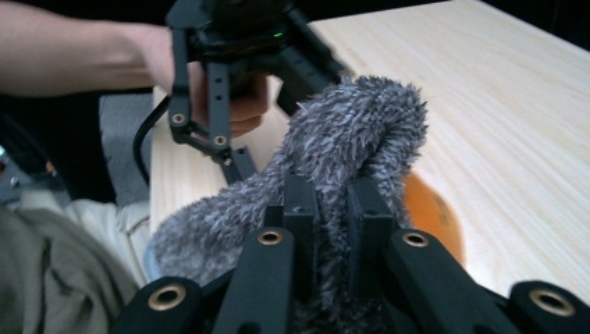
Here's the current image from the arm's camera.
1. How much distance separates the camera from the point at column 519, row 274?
21.6 centimeters.
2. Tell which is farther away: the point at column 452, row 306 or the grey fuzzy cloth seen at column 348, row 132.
The grey fuzzy cloth seen at column 348, row 132.
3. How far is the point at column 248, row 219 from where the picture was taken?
9.0 centimeters.
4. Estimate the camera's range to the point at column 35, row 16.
26.9 centimeters.
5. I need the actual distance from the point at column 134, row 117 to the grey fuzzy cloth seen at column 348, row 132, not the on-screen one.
163.0 centimeters.
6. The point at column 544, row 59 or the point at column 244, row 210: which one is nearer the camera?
The point at column 244, row 210.
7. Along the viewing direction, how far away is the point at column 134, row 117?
148.4 centimeters.
